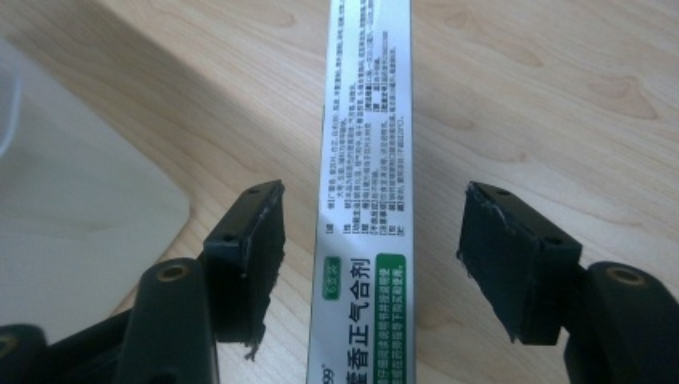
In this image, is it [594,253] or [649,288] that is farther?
[594,253]

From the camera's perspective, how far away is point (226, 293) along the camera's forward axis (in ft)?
0.24

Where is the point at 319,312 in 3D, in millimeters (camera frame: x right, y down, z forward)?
(-4, 26, 75)

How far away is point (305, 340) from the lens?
17.8 cm

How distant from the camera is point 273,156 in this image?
206 mm

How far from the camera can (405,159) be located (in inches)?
3.24

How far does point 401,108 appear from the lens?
0.09 m

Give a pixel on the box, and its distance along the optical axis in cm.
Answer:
(369, 160), 8.3 cm

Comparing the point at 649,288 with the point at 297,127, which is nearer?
the point at 649,288

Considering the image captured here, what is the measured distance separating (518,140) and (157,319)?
19.8 cm

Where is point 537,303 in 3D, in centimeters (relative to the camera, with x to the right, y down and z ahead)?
(4.1, 2.3, 7.2)

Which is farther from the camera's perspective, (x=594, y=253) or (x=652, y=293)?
(x=594, y=253)

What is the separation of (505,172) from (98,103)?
256mm

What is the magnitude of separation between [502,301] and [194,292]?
0.222 feet

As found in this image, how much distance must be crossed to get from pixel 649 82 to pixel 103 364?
10.86 inches

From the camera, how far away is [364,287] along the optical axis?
0.247 feet

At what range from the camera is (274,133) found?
20.9 cm

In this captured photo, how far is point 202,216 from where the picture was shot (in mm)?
200
